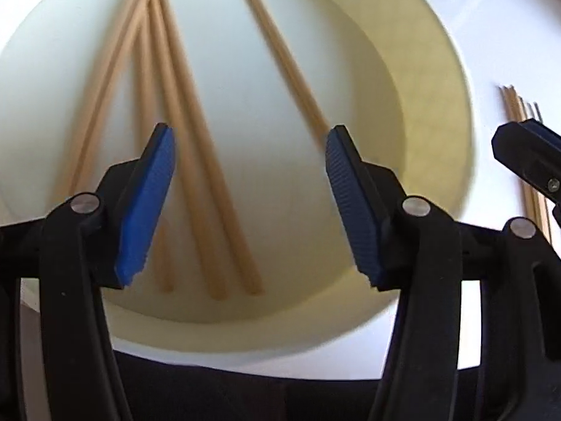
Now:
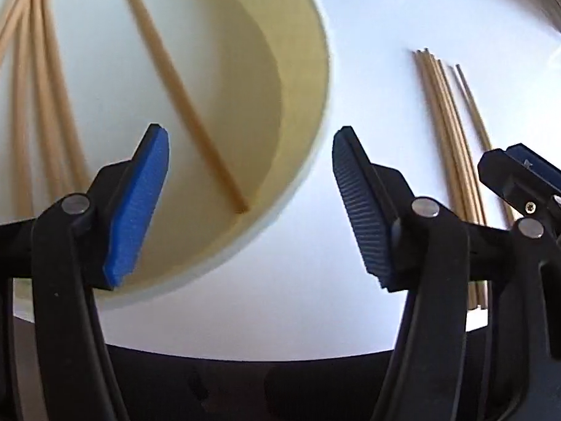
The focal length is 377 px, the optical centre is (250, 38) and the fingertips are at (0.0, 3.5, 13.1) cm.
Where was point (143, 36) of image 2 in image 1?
[273, 54]
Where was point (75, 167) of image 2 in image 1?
[211, 179]
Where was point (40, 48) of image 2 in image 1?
[165, 54]
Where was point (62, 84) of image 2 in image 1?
[192, 94]
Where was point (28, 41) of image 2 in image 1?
[150, 46]
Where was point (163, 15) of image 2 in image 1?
[291, 34]
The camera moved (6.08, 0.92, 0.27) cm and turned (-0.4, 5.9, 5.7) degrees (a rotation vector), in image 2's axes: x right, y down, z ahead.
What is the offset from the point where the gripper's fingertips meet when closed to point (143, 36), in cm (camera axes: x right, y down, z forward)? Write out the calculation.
In image 1: (273, 54)
Lens distortion: small
With the camera's turn undone = (273, 54) rotated by (0.4, -5.9, -5.7) degrees = (236, 51)
Disparity in x = 236 - 143 = 93 px
Pixels from centre = 236 - 250 = -14 px
Depth = (focal length * move right - pixels from centre * move ahead) / disparity = (377 * 6.08 - (-14) * 0.27) / 93 = (2292.16 - (-3.78)) / 93 = 2295.94 / 93 = 24.7 cm
Right of the camera ≈ -7.2 cm
Down from the camera ≈ -0.1 cm
Offset = (right, down, depth) - fingertips = (-7.2, -0.1, 24.7) - (0.0, 3.5, 13.1) = (-7.2, -3.6, 11.6) cm
If I closed now, would that point be between the fingertips? no
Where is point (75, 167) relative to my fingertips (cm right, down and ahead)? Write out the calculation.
In image 1: (211, 179)
Lens distortion: too large to triangulate
Depth ≈ 17.2 cm
Right of the camera ≈ -9.1 cm
Down from the camera ≈ 6.7 cm
Offset = (right, down, depth) - fingertips = (-9.1, 6.7, 17.2) - (0.0, 3.5, 13.1) = (-9.1, 3.2, 4.1) cm
If I closed now, would that point be between the fingertips? no
